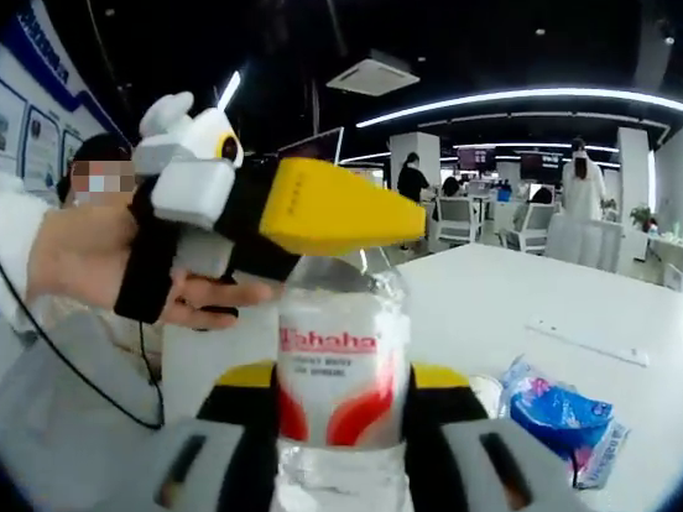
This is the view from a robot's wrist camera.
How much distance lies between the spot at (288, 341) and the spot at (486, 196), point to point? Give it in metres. 3.73 meters
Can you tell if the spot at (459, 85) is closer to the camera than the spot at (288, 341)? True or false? false
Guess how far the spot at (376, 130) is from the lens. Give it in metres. 5.39 meters
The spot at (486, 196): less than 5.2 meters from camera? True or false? true
